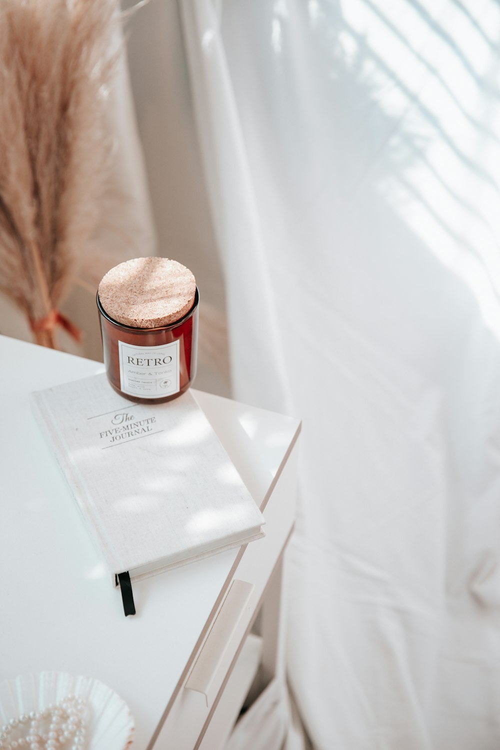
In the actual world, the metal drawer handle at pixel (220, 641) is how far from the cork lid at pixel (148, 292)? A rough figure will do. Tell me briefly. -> 28 cm or so.
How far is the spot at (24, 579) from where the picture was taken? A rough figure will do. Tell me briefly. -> 72 cm.
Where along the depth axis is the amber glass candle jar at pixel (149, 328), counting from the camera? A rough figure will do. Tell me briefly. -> That's 73 cm.
